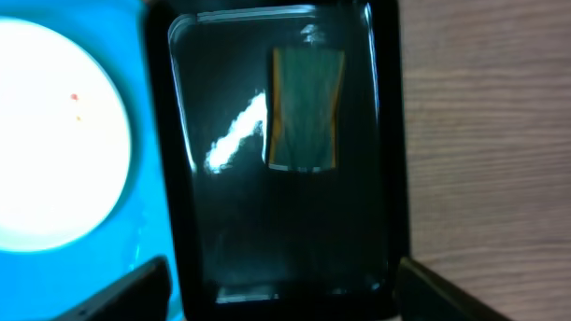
| camera depth of point (113, 275) (cm) | 27.8 |
| point (121, 48) depth estimate (cm) | 25.3 |
| nearer the camera, point (93, 250) or point (302, 146) | point (302, 146) |
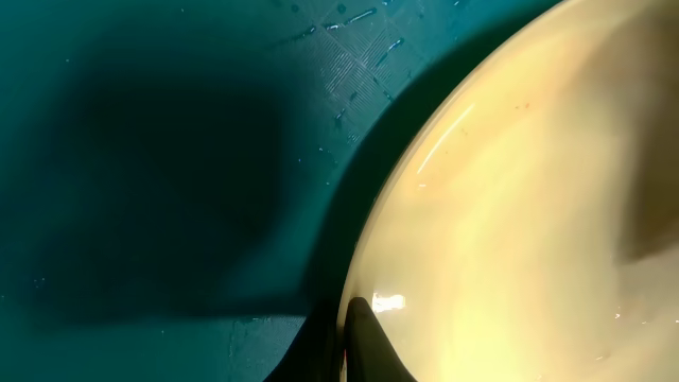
| camera depth of point (204, 148) (cm) | 8.3 |
| point (72, 17) depth estimate (cm) | 7.2 |
